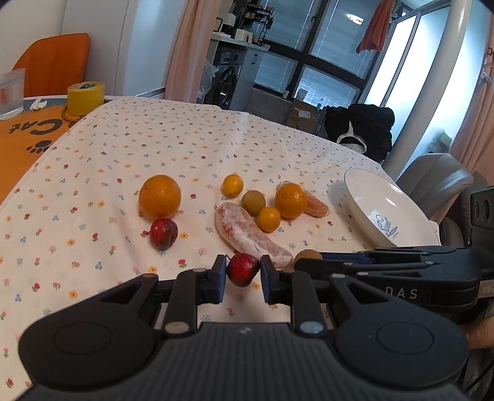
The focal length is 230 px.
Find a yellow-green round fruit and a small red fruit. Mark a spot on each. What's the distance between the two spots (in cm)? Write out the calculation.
Yellow-green round fruit: pixel (253, 199), depth ~ 24.5 cm
Small red fruit: pixel (163, 233), depth ~ 17.5 cm
Difference across the image ~ 7.9 cm
Depth difference = 24.5 - 17.5 = 7.0 cm
Distance = sqrt(difference across the image**2 + depth difference**2) = sqrt(7.9**2 + 7.0**2) = 10.6 cm
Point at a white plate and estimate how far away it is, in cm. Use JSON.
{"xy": [388, 217], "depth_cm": 34.1}
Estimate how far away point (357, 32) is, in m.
1.85
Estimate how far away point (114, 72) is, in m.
0.69
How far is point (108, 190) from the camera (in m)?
0.20
